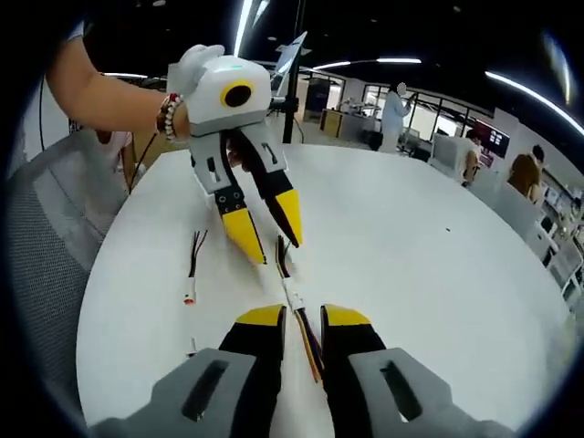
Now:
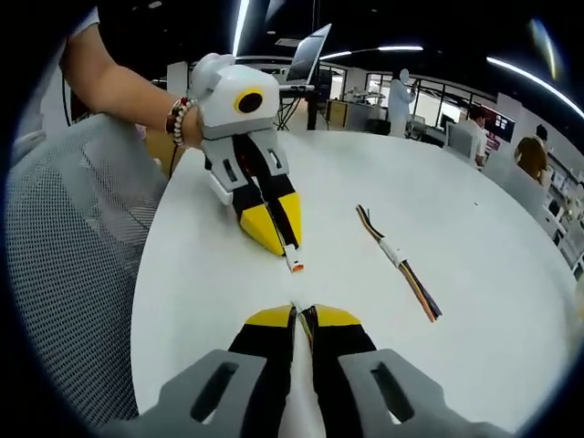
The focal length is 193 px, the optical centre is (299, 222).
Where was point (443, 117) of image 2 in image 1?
[438, 131]
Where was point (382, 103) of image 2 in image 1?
[378, 115]
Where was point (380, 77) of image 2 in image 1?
[377, 88]
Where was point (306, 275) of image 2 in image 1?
[195, 306]
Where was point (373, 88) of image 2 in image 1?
[370, 99]
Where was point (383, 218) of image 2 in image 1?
[306, 252]
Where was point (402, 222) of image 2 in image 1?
[330, 257]
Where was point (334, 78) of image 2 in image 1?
[332, 87]
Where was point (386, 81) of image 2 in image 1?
[383, 93]
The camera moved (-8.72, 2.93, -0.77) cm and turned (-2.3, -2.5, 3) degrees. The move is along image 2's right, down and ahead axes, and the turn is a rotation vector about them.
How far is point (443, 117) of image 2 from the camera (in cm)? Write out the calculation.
Match in image 1: (438, 131)
Lens distortion: too large to triangulate
Depth ≈ 305.3 cm
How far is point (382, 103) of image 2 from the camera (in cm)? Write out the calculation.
Match in image 1: (378, 115)
Lens distortion: too large to triangulate
Depth ≈ 433.8 cm
